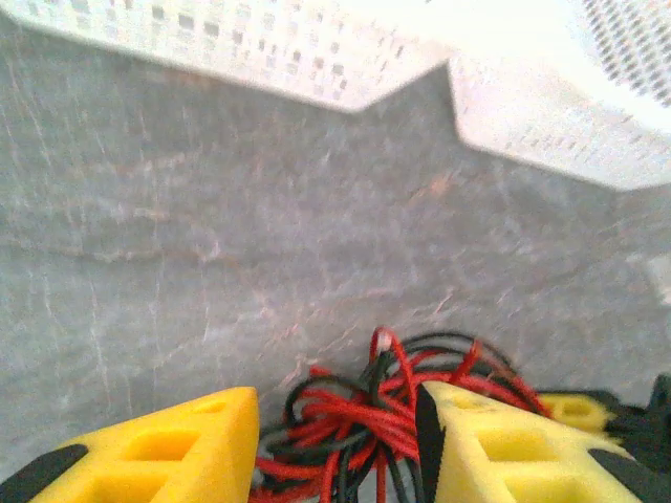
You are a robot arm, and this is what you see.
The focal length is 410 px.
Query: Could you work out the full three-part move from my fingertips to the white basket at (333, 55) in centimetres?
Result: 0.2 cm left; 7.2 cm up; 14.6 cm forward.
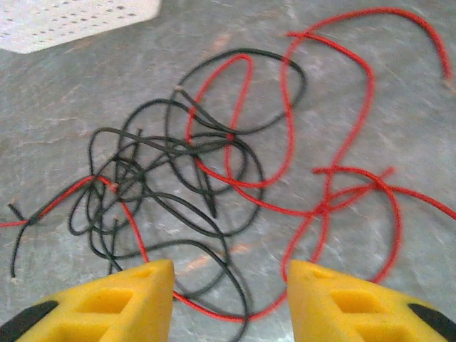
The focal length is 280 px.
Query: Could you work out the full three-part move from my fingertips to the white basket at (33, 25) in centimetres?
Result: 17.9 cm left; 8.0 cm up; 21.3 cm forward.
